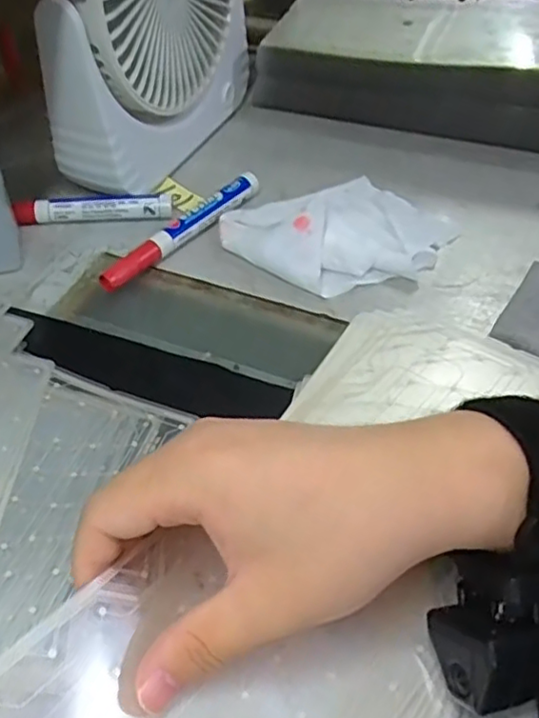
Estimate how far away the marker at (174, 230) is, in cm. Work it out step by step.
Edges: (102, 287), (256, 178)
True span across the line of sight ≈ 12.6 cm
Span in pixels = √((256 − 102)² + (287 − 178)²) = 189 px
Focal length ≈ 630 px
Distance = focal length × true span / span in pixels = 630 × 12.6 / 189 = 42.0 cm
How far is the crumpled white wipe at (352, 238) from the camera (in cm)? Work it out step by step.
Edges: (243, 259), (446, 217)
True span across the line of sight ≈ 13.5 cm
Span in pixels = √((446 − 243)² + (259 − 217)²) = 207 px
Distance = focal length × true span / span in pixels = 630 × 13.5 / 207 = 41.1 cm
